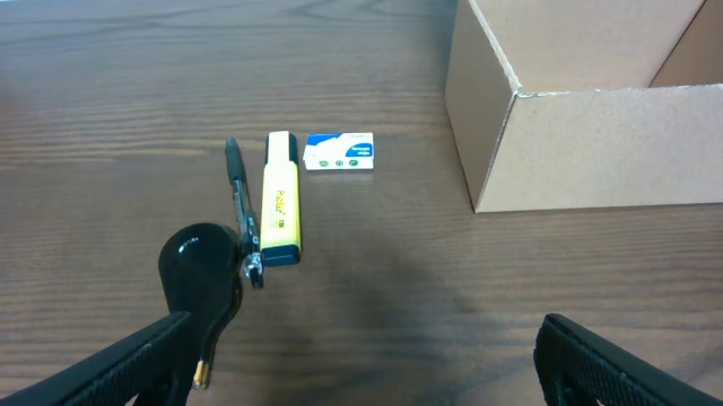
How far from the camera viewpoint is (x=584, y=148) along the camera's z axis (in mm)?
208

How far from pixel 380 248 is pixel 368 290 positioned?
30mm

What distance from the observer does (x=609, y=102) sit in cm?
18.3

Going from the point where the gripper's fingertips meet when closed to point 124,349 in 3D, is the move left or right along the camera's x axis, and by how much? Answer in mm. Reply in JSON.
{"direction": "left", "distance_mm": 46}

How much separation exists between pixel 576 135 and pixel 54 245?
1.123ft

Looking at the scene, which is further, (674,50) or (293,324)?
(674,50)

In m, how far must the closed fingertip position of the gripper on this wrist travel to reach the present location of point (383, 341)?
0.12

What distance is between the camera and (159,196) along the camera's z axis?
277 mm

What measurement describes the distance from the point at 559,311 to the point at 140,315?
24.9 centimetres

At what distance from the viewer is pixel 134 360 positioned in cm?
7.1

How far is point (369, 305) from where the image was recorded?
0.22 meters

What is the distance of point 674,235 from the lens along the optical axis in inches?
9.52

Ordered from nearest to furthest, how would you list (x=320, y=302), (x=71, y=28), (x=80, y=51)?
(x=320, y=302)
(x=80, y=51)
(x=71, y=28)

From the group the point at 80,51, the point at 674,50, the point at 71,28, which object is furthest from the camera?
the point at 71,28

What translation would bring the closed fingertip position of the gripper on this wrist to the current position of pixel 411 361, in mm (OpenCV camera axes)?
(26, 52, 103)

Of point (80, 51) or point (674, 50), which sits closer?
point (674, 50)

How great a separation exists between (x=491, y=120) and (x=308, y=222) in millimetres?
136

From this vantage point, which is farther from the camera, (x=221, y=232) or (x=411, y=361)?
(x=221, y=232)

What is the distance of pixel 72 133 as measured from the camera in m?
0.33

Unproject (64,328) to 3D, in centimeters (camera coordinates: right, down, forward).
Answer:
(-17.8, 7.5, 21.5)

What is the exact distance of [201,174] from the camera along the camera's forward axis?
11.39 inches

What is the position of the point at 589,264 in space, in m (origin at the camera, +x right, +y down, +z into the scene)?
(0.142, 0.039, 0.230)

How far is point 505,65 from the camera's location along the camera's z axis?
0.19m

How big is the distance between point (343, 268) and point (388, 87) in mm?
197

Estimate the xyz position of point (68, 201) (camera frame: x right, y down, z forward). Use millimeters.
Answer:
(-226, -2, 276)

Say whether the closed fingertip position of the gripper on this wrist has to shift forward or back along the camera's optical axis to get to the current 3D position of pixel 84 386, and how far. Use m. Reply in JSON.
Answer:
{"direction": "back", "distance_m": 0.036}

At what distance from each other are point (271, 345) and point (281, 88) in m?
0.25
